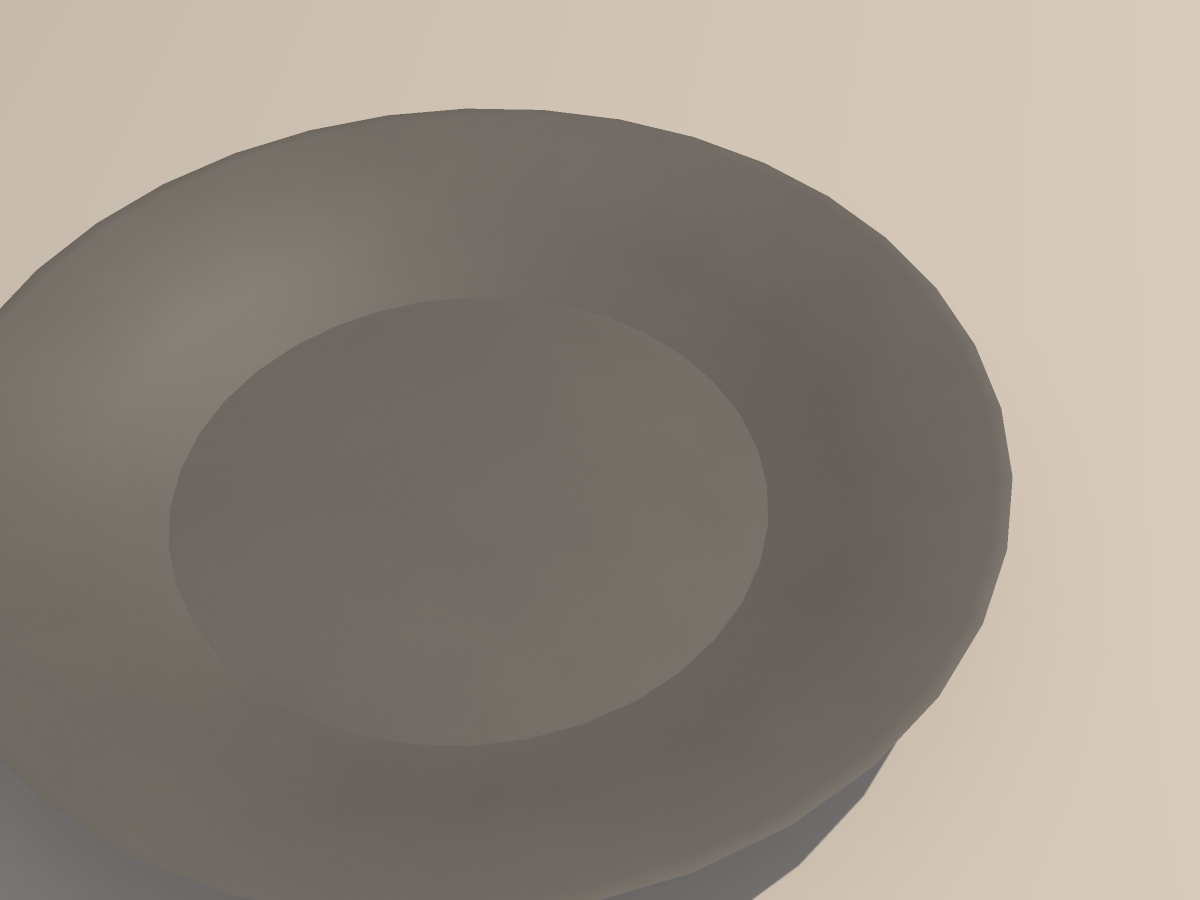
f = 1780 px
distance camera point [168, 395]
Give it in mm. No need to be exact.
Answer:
Approx. 391mm.
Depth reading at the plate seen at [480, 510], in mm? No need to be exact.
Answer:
Approx. 372mm.
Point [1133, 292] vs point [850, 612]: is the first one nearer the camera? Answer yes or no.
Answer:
No.
